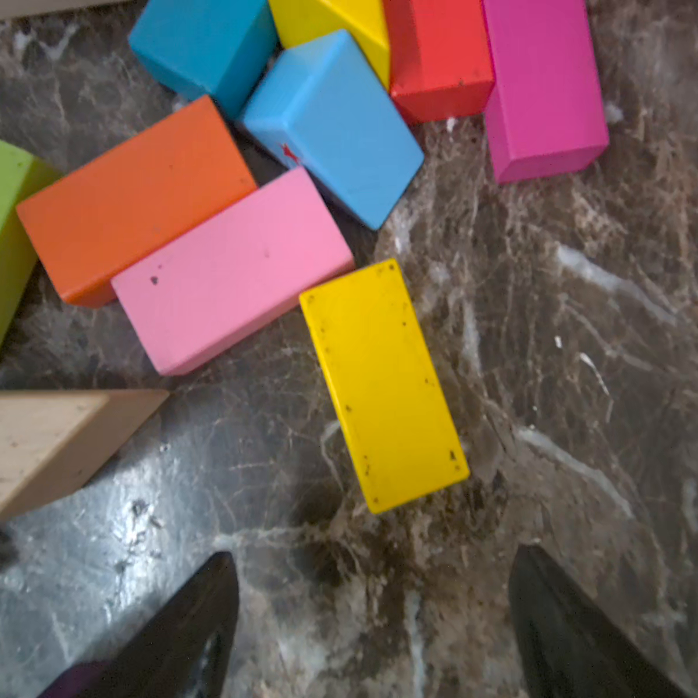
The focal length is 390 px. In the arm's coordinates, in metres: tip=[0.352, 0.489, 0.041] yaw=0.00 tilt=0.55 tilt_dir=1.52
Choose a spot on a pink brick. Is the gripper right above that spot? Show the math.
Pink brick: pixel (231, 271)
Spot straight below the gripper: (376, 534)
Offset right in the image ≈ -0.040 m
Offset up in the image ≈ 0.070 m
Image right, in the arm's axes = (cos(yaw), sin(yaw)) = (cos(0.00), sin(0.00)) = (1.000, 0.000)
Image up, in the arm's axes = (-sin(yaw), cos(yaw)) = (0.000, 1.000)
Move = offset right × image right + offset up × image up = -0.040 × (1.000, 0.000) + 0.070 × (0.000, 1.000) = (-0.040, 0.070) m
New position = tip + move = (0.352, 0.489) + (-0.040, 0.070) = (0.312, 0.559) m
Length of the move = √((-0.040)² + 0.070²) = 0.081 m
Lined up (within 0.02 m)? 0.081 ≥ 0.02, so no
